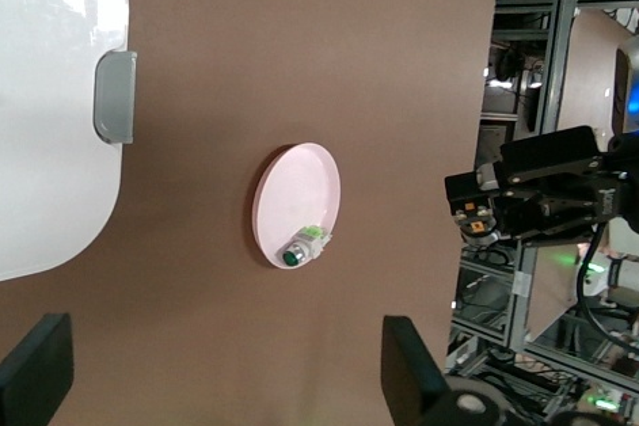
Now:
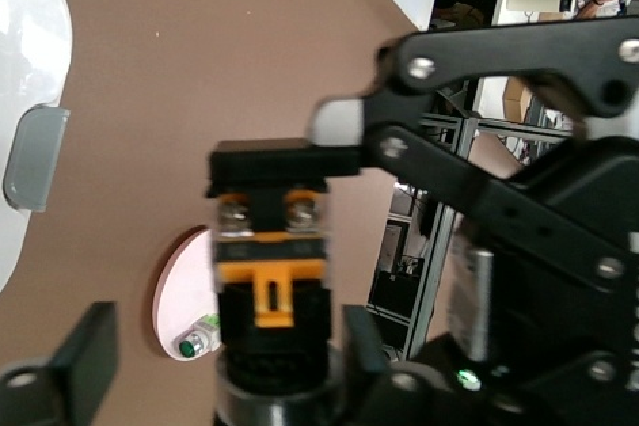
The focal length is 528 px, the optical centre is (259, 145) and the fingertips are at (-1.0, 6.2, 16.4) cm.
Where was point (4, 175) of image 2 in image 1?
[93, 116]
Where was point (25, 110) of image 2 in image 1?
[99, 58]
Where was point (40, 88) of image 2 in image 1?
[107, 37]
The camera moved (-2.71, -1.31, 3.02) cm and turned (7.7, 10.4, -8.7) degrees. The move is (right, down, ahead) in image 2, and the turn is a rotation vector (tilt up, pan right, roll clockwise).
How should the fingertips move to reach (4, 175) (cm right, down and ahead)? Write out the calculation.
Same point in image 1: (93, 116)
Lens distortion: small, but the shift is too small to rely on once the turn is undone
Estimated depth ≈ 30.1 cm
Right of the camera = (x - centre x) × depth / focal length = (4 - 259) × 30.1 / 528 = -14.5 cm
Down from the camera = (y - centre y) × depth / focal length = (175 - 145) × 30.1 / 528 = 1.7 cm
From the fingertips = (right, down, depth) - fingertips = (-14.5, 1.7, 30.1) - (-1.0, 6.2, 16.4) = (-13.5, -4.5, 13.7) cm
Would closing now pinch that exact spot? no
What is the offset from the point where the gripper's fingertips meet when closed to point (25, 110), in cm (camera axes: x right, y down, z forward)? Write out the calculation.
Same point in image 1: (99, 58)
Lens distortion: small, but the shift is too small to rely on once the turn is undone
Estimated depth ≈ 30.3 cm
Right of the camera = (x - centre x) × depth / focal length = (25 - 259) × 30.3 / 528 = -13.4 cm
Down from the camera = (y - centre y) × depth / focal length = (110 - 145) × 30.3 / 528 = -2.0 cm
From the fingertips = (right, down, depth) - fingertips = (-13.4, -2.0, 30.3) - (-1.0, 6.2, 16.4) = (-12.4, -8.2, 13.9) cm
Would closing now pinch that exact spot? no
